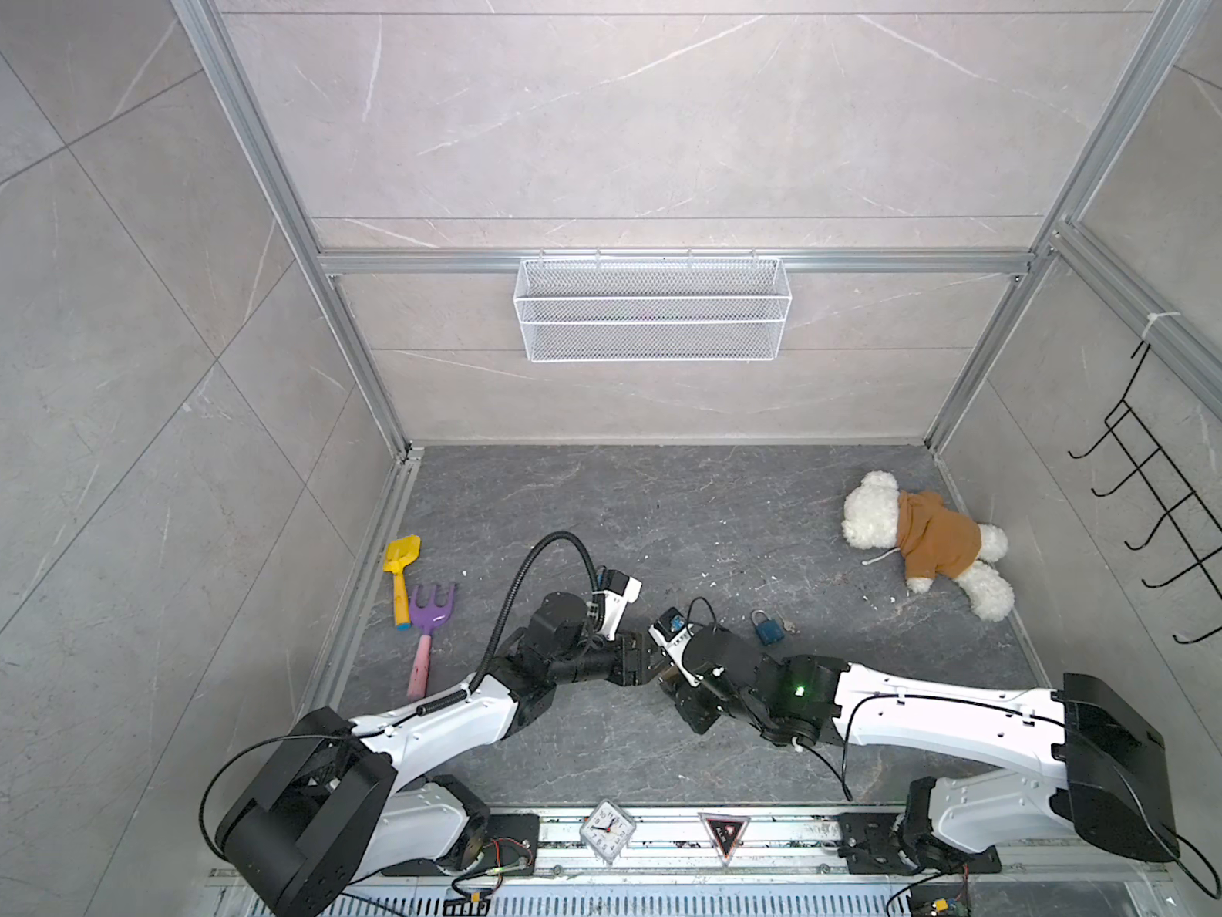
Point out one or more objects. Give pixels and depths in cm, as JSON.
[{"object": "blue padlock", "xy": [770, 632], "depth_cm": 94.5}, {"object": "yellow toy shovel", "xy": [402, 552], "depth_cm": 103.3}, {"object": "small white clock", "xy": [608, 831], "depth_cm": 74.8}, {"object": "red triangle warning sign", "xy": [725, 831], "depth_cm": 75.3}, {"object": "white teddy bear brown hoodie", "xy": [933, 539], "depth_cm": 97.8}, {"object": "white wire mesh basket", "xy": [746, 323], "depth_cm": 101.3}]
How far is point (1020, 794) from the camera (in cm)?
52.7
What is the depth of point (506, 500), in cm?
113.9
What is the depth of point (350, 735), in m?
0.47
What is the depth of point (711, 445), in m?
1.23
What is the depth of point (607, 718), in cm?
86.2
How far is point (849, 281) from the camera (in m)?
0.99
